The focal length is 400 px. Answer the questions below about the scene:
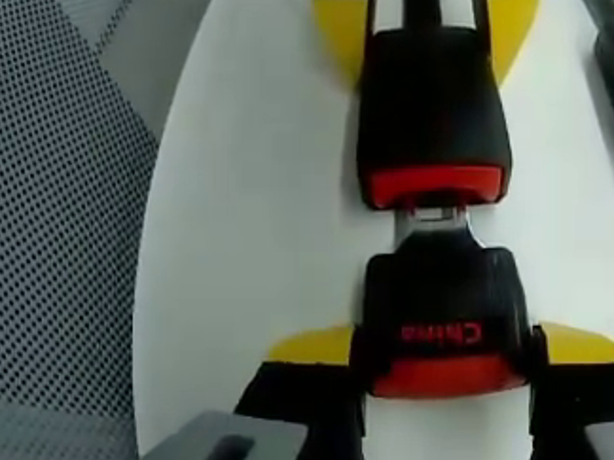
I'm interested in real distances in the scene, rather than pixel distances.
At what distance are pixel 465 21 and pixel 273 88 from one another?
0.329 ft

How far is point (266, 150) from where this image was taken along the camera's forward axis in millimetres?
173

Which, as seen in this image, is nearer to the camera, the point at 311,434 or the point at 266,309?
the point at 311,434

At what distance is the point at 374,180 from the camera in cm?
12.9

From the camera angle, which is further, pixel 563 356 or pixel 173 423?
pixel 173 423

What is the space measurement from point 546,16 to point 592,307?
0.151 meters

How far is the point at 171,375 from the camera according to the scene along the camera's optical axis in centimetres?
15.3

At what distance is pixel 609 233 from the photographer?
0.122 metres

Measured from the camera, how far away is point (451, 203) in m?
0.128

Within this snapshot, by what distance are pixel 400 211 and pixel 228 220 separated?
0.235 ft

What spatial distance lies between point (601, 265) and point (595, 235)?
0.041 ft

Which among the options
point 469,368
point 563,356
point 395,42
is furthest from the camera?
point 395,42

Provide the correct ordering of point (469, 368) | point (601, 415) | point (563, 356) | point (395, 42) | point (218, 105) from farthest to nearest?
1. point (218, 105)
2. point (395, 42)
3. point (469, 368)
4. point (563, 356)
5. point (601, 415)

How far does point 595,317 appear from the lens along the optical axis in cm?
11.6

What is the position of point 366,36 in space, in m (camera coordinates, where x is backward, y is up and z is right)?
(-0.141, 0.074, 0.020)

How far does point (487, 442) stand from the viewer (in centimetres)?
11.6

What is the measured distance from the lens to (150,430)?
0.486 ft

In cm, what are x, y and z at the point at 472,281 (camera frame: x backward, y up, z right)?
(-11.2, -1.6, 4.8)

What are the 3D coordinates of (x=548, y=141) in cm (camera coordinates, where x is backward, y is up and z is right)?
(-14.1, 3.5, 9.8)

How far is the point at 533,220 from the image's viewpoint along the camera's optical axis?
13.3cm

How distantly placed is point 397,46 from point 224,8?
131 mm

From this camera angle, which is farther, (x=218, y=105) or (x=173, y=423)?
(x=218, y=105)

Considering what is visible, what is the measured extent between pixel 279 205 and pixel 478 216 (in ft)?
0.256
